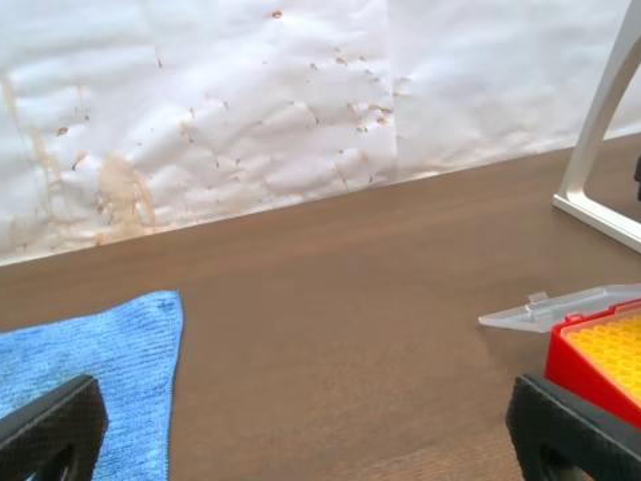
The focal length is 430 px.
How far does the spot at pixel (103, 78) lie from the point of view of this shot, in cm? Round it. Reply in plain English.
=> The estimated depth of the spot at pixel (103, 78) from the camera is 51 cm.
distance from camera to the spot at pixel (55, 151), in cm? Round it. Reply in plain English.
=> The camera sees the spot at pixel (55, 151) at a depth of 52 cm.
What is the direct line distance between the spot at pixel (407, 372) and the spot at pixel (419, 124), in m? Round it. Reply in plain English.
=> The straight-line distance between the spot at pixel (407, 372) and the spot at pixel (419, 124) is 0.41 m.
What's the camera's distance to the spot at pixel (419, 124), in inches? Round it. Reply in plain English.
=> The spot at pixel (419, 124) has a depth from the camera of 25 in.
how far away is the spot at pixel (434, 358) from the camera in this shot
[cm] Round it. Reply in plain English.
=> Looking through the camera, the spot at pixel (434, 358) is about 34 cm away.
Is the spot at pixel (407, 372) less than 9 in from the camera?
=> No.
